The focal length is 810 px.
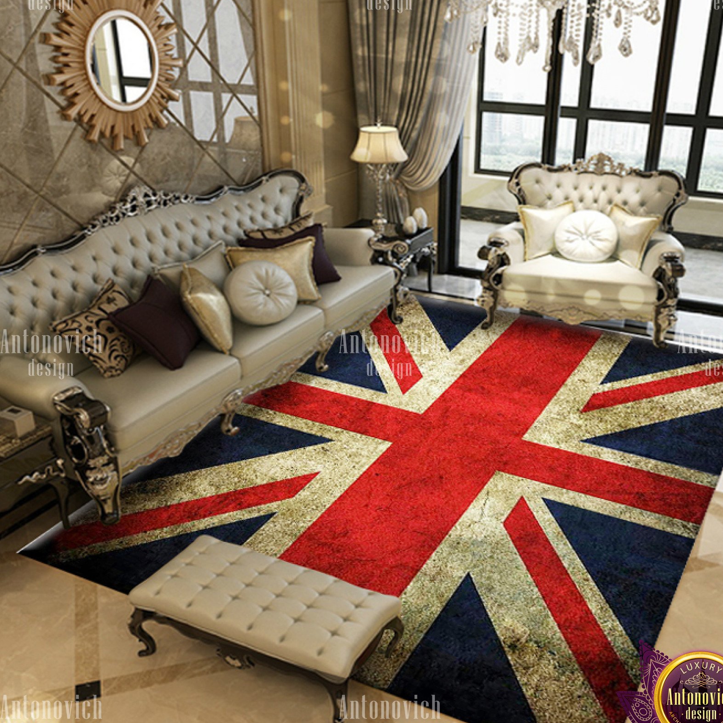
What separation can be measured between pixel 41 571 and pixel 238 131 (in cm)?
310

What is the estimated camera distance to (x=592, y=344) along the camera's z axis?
530 centimetres

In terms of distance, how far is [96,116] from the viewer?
14.1 ft

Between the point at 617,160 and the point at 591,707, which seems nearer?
the point at 591,707

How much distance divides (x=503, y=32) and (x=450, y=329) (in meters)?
1.98

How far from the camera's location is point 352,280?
5.24 m

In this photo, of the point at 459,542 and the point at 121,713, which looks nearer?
the point at 121,713

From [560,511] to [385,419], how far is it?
46.0 inches

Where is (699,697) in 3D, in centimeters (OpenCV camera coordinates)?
(114, 114, 272)

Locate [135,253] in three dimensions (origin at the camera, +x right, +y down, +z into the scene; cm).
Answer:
(-123, -59, 447)

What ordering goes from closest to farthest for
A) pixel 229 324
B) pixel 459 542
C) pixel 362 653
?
pixel 362 653
pixel 459 542
pixel 229 324

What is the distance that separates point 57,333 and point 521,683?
2.58m

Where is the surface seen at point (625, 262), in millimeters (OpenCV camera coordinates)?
(1745, -657, 5311)

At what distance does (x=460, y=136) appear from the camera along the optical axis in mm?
6176

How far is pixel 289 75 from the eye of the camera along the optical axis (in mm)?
5507

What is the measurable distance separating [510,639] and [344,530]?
3.00ft

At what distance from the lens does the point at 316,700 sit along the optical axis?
2772mm

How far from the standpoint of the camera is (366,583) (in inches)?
129

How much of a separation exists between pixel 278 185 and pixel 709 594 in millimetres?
3708

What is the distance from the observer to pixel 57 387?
11.7 ft

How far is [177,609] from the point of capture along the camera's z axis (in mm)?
2740

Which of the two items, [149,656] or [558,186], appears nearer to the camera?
[149,656]

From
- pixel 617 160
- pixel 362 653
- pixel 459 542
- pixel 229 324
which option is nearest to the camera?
pixel 362 653
